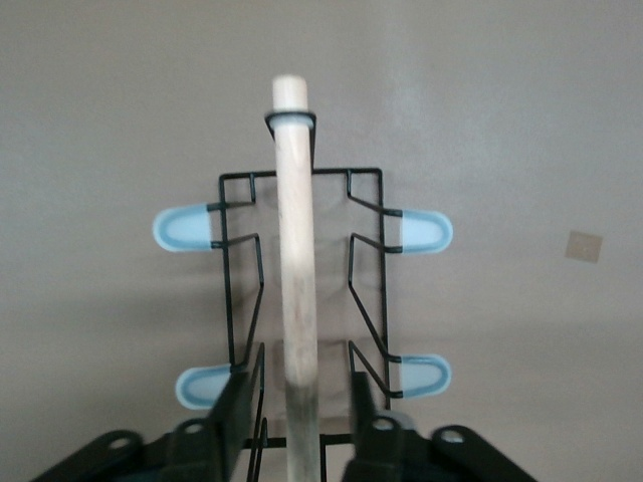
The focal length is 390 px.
The camera's distance to the spot at pixel (623, 425) is greater than its distance to the wooden rod handle at (295, 251) by 17 centimeters.
The spot at pixel (117, 295) sits 32 centimeters from the camera.
The z-distance from the camera to the spot at pixel (22, 445) is 33 centimeters.
The scene depth at the spot at pixel (271, 284) is 32 centimeters.
The picture puts the spot at pixel (158, 387) at a depth of 33 centimeters.
The spot at pixel (619, 133) lies at roughly 32 centimeters from the camera.
